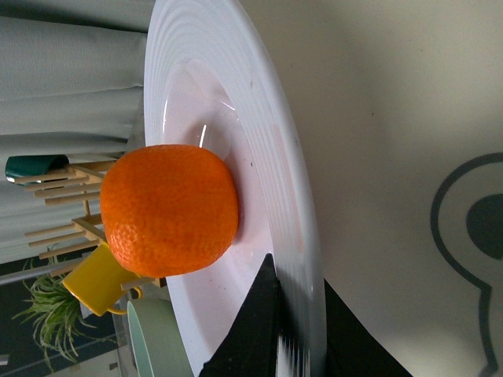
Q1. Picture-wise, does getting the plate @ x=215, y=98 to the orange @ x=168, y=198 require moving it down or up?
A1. down

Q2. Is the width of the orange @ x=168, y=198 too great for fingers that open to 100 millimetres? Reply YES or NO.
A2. NO

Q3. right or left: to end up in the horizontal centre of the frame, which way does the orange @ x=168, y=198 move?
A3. right

